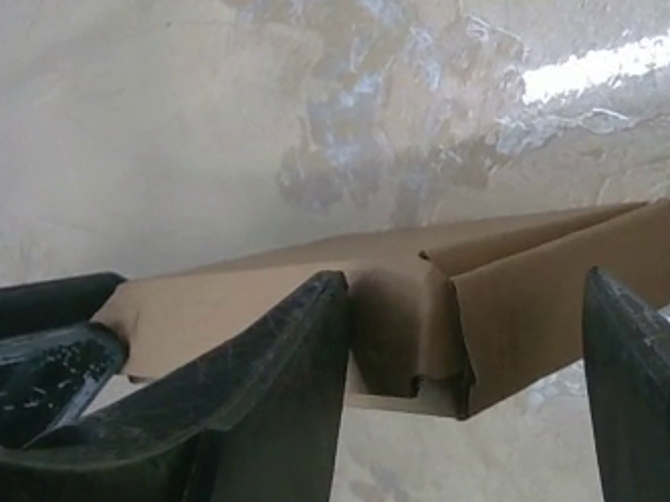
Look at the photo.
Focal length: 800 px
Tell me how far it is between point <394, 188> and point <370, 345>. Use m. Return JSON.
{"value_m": 0.120}

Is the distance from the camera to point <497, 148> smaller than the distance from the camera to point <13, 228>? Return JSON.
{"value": true}

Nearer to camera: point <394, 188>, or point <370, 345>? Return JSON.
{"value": "point <370, 345>"}

